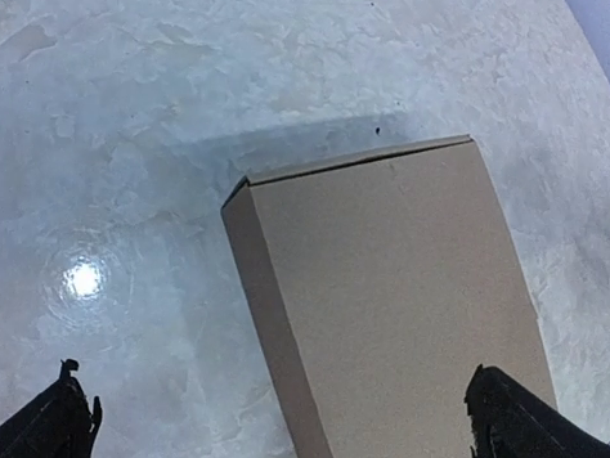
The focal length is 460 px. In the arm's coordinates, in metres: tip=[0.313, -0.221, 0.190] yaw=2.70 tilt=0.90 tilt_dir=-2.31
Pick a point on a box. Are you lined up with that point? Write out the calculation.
Box: pixel (400, 291)
Where the gripper would land if lowered vertically: (172, 371)
Offset right in the image: about 0.121 m
Offset up in the image: about 0.044 m
Image right, in the arm's axes = (cos(yaw), sin(yaw)) = (cos(2.70), sin(2.70)) = (-0.904, 0.427)
Image up, in the arm's axes = (-sin(yaw), cos(yaw)) = (-0.427, -0.904)
Move = offset right * image right + offset up * image up = 0.121 * (-0.904, 0.427) + 0.044 * (-0.427, -0.904) = (-0.128, 0.012) m
New position = tip + move = (0.313, -0.221) + (-0.128, 0.012) = (0.185, -0.209) m
Distance to move = sqrt((-0.128)^2 + 0.012^2) = 0.129 m
Lined up (within 0.02 m)? 0.129 >= 0.02, so no
